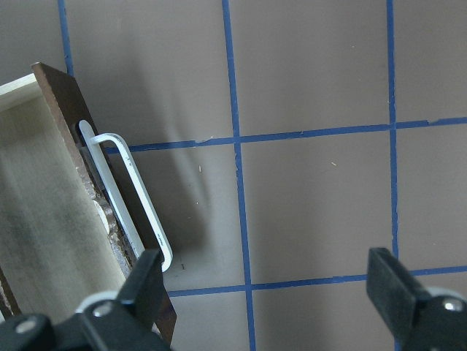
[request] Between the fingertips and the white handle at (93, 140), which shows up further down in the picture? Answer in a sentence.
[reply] In the picture, the fingertips appear further down.
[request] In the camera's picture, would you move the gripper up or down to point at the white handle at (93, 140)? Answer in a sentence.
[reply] Pointing the TCP at the white handle at (93, 140) means moving it in the image up.
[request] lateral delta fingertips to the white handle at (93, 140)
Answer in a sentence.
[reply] The horizontal offset in the image from the tool tip to the white handle at (93, 140) is 169 mm left.
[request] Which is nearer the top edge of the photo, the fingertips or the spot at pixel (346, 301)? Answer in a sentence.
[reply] The fingertips are closer to the top edge than the spot at pixel (346, 301).
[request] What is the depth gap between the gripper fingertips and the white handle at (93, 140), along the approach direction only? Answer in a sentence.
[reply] In the pointing direction, the distance still to close between the jaws and the white handle at (93, 140) is 205 mm.
